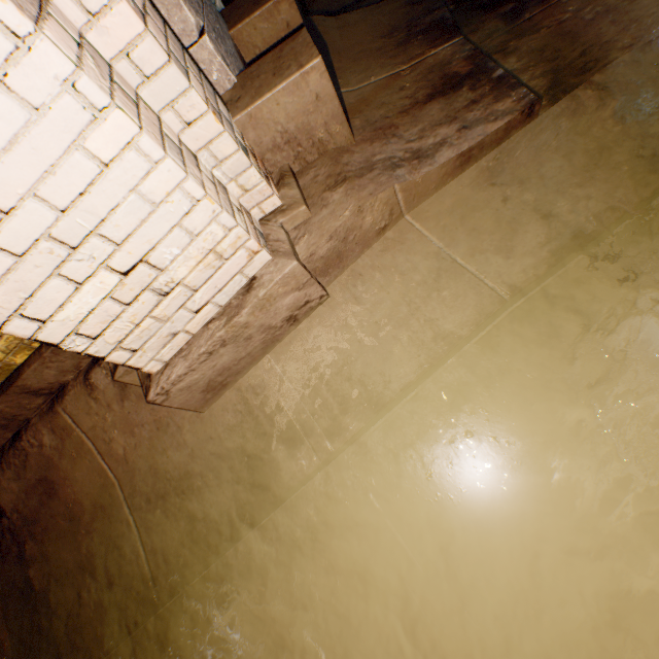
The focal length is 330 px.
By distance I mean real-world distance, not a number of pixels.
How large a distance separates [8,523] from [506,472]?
3.01 m

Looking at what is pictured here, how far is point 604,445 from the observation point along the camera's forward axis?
4.36 ft

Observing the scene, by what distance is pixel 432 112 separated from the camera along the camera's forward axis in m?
1.87

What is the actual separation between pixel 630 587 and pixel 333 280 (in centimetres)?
175

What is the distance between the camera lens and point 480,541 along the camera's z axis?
1.38 meters

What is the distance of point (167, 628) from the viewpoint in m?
1.80

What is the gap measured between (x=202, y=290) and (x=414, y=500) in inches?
54.6

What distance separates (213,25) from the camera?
1.70m

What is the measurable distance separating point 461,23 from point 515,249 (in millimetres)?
1790

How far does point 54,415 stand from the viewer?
82.6 inches

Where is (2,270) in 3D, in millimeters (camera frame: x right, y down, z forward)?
(-1033, -187, 1041)

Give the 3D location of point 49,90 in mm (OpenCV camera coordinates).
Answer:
(-726, -622, 856)

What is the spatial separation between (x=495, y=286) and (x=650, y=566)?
1.18 m

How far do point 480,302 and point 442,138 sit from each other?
3.00 ft

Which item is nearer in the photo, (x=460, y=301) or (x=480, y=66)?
(x=460, y=301)

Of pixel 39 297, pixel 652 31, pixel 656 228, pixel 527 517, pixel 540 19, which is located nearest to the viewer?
pixel 39 297

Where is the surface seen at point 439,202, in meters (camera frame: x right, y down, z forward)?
(0.61, -0.70, 1.82)

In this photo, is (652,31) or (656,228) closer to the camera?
(656,228)

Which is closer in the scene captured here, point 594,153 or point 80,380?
point 594,153

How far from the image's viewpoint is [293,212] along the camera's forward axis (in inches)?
66.4

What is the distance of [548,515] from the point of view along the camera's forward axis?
1.33 m

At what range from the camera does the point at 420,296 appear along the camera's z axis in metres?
1.72

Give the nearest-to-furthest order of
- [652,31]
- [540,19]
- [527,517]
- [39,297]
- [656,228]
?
[39,297]
[527,517]
[656,228]
[652,31]
[540,19]
